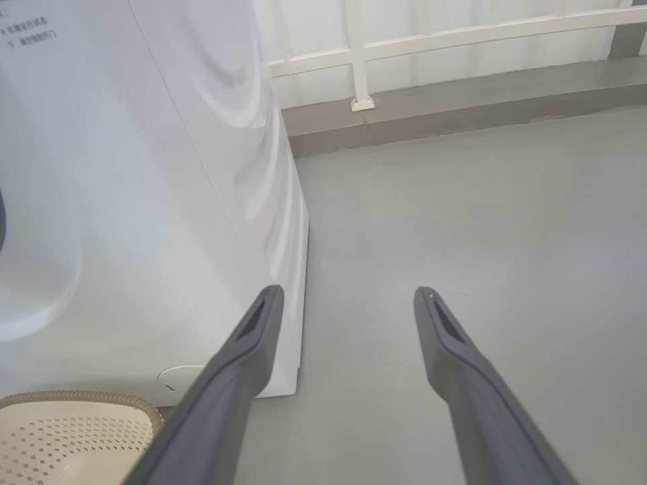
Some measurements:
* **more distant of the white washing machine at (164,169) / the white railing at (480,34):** the white railing
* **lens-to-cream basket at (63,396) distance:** 39.3 cm
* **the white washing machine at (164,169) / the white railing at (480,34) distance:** 111.3 cm
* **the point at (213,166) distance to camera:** 30.4 cm
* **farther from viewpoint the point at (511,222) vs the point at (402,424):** the point at (511,222)
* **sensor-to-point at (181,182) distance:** 24.8 cm
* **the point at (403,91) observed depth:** 118.2 cm
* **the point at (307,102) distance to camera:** 120.9 cm
